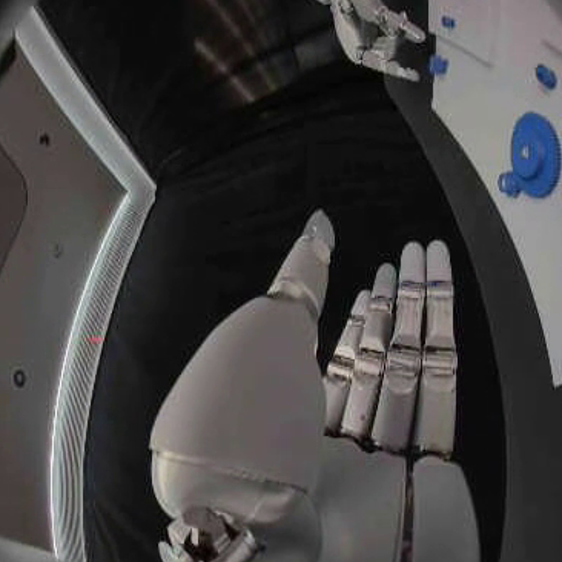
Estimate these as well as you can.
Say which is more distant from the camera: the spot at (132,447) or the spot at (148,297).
the spot at (148,297)
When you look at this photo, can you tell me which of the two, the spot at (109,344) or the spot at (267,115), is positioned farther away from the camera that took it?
the spot at (267,115)
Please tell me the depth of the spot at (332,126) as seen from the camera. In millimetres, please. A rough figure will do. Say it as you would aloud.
one thousand fifty-six millimetres
